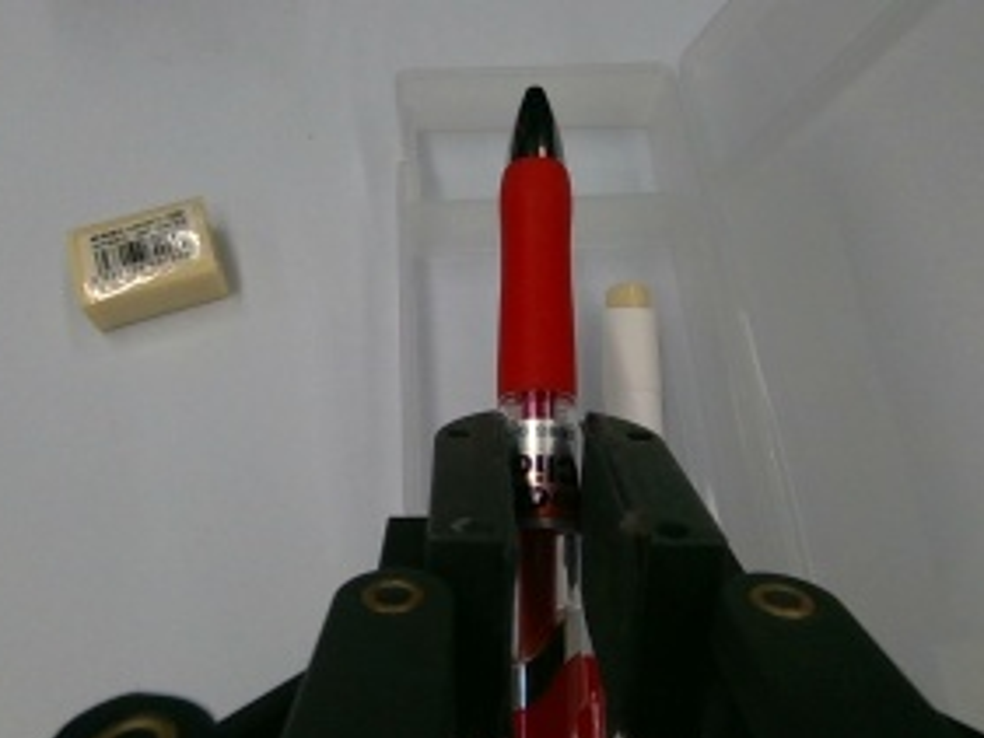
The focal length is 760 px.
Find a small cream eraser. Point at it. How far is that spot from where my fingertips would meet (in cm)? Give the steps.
Where the fingertips would meet: pixel (524, 463), depth ≈ 11.2 cm
Small cream eraser: pixel (141, 253), depth ≈ 17.8 cm
Forward = object depth - fingertip depth = 17.8 - 11.2 = 6.6 cm
Right of the fingertips ≈ -8.4 cm
Down from the fingertips ≈ -4.5 cm
Distance = √(forward² + right² + down²) = √(6.6² + (-8.4)² + (-4.5)²) = 11.6 cm
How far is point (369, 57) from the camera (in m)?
0.221
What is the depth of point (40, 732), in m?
0.148
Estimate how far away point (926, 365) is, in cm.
12.7
